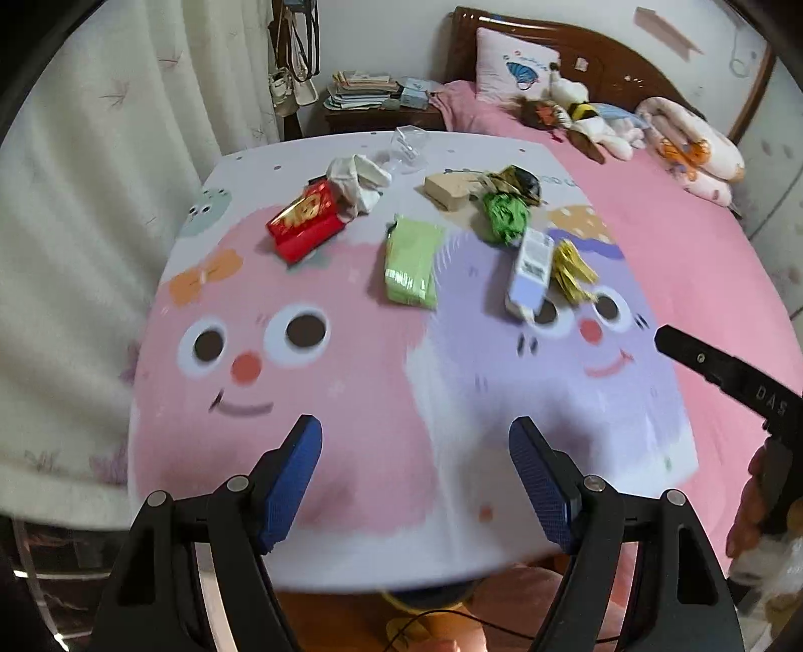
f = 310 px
If the robot picked up the tan box at (449, 191), which horizontal direction would it need to carry it to reach the red packet?
left
Work out the camera-relative left/right, up/down and forward/back move that takes the light green pack at (409, 261) to the spot where the tan box at (449, 191) is.
right by 0.055 meters / up by 0.122 meters / forward by 0.059 meters
is a 0.03 meters opening between the fingers wide enough for the light green pack? Yes or no?
no
